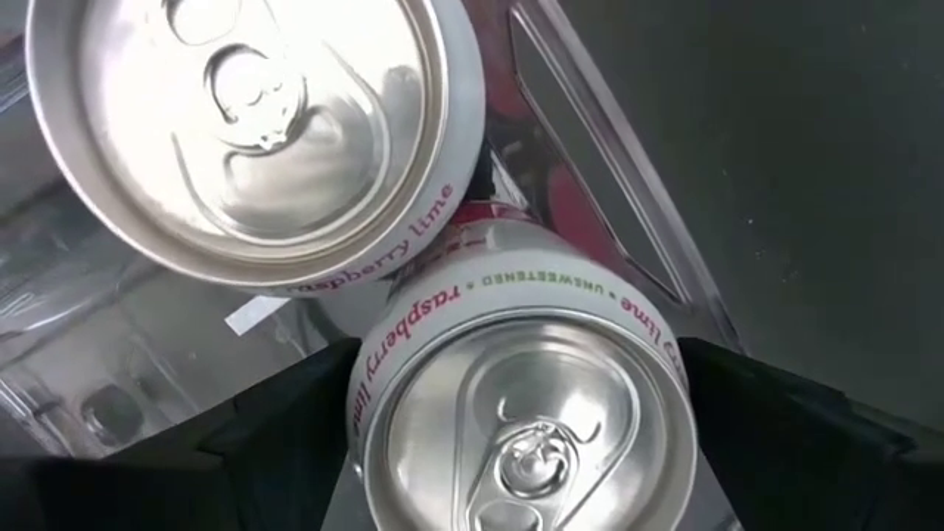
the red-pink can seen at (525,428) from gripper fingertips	24 mm
